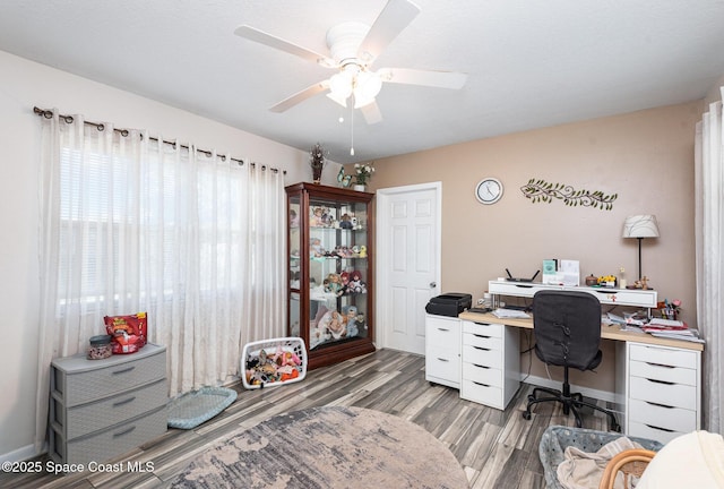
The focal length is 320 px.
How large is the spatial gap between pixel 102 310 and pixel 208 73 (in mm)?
1870

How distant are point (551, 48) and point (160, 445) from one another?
3.56 meters

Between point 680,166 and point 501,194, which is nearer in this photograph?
point 680,166

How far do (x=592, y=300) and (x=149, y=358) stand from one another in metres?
3.16

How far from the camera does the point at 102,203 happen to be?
233 centimetres

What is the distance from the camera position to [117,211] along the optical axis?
2398 mm

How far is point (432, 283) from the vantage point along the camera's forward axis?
3.97m

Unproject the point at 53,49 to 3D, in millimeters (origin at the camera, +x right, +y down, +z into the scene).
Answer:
(-1878, -1189, 1952)

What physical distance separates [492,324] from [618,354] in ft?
3.54

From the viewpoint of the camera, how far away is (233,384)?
3146mm

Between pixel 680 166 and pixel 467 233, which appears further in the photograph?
pixel 467 233

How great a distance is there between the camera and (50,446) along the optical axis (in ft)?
6.87

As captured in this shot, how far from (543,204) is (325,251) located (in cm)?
242

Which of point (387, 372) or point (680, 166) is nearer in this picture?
point (680, 166)

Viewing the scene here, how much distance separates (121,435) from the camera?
6.90 feet

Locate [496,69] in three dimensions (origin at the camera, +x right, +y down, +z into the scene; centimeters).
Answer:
(89, -116, 213)

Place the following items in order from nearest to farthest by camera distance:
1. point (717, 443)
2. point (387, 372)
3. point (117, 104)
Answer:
point (717, 443) → point (117, 104) → point (387, 372)

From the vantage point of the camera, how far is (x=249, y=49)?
75.9 inches

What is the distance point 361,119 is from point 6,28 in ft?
7.55

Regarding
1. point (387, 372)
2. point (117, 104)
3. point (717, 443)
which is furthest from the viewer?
point (387, 372)

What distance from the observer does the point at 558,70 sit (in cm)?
213

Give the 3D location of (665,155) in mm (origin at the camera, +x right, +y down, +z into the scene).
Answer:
(2522, -737, 2660)

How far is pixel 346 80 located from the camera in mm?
1602
